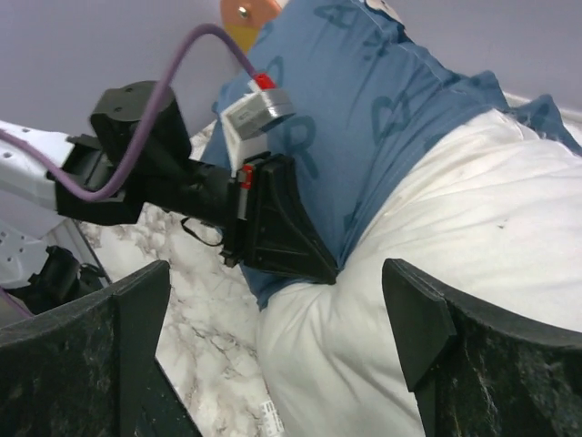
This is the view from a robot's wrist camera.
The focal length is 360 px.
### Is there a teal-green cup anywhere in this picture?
No, there is no teal-green cup in view.

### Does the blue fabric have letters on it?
Yes, it does.

### Measure how much further back the pillowcase at (364, 101) is relative to the point at (479, 183). I need it in inches. Tell me briefly.
By about 3.3 inches.

### which one closer to camera, the point at (272, 385) or the point at (328, 357)? Tell me briefly.
The point at (328, 357).

### Find the depth of the pillow at (473, 274). I need it in inches. Answer in a sentence.
I'd say 7.5 inches.

### Does the gap between the lens and the point at (485, 405) exceed 1.4 inches? (yes/no)
yes

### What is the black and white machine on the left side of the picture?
It is a robot arm with a black gripper.

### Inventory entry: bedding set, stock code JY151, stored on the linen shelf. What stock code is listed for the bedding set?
JY151

